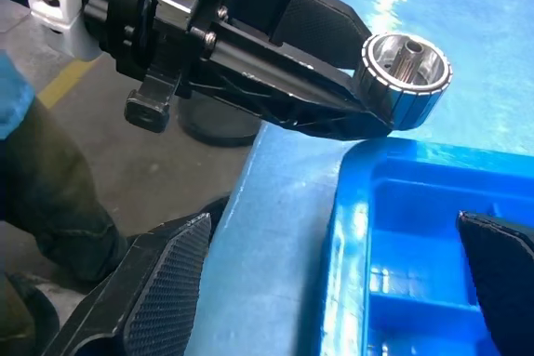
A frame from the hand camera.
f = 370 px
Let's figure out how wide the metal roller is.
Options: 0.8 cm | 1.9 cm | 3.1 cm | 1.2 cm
3.1 cm
